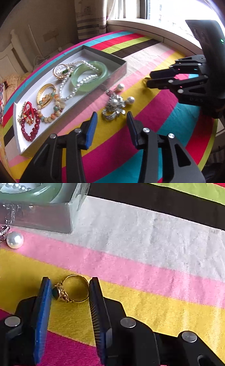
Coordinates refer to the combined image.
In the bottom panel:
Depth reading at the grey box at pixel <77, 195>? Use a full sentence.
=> The grey box at pixel <77, 195> is at a depth of 14.3 cm.
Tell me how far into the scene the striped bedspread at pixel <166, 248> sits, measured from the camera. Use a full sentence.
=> The camera is separated from the striped bedspread at pixel <166, 248> by 16.3 cm.
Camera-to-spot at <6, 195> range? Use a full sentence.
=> The distance between the lens and the spot at <6, 195> is 14.5 cm.
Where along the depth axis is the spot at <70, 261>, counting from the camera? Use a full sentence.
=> In camera coordinates, the spot at <70, 261> has a depth of 14.6 cm.
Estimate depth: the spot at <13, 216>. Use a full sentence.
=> The distance from the camera to the spot at <13, 216> is 14.2 cm.
